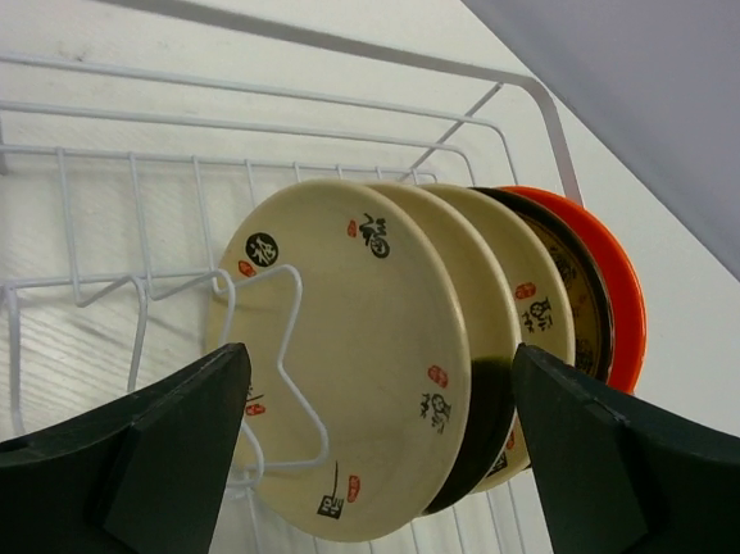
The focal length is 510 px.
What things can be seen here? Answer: Plates, a wire rack, dark gripper fingers
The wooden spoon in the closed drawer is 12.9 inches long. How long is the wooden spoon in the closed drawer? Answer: The wooden spoon is 12.9 inches long.
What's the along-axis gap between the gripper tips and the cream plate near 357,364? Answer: 2.5 cm
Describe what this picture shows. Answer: Several plates stand on edge in a rack, with two dark gripper fingers reaching in from the bottom of the view.
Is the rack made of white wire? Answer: Yes, the rack is made of white wire.
